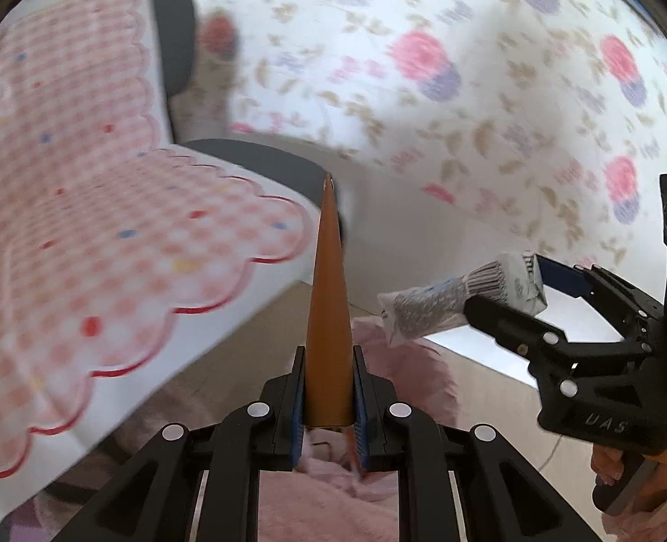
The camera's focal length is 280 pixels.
Which has more distance from the camera: the orange-brown knife sheath @ column 328, row 323 or pixel column 297, row 231? Answer in JSON.
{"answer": "pixel column 297, row 231"}
does pixel column 209, row 316 sit closer to the lens than pixel column 556, row 242 does
Answer in JSON.
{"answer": true}
What's the depth of pixel column 283, row 76 in this frame, in inches? Answer in JSON.
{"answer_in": 20.3}
Which object, pixel column 239, row 273 or pixel column 119, row 350, has more distance to the camera? Answer in JSON.
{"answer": "pixel column 239, row 273"}
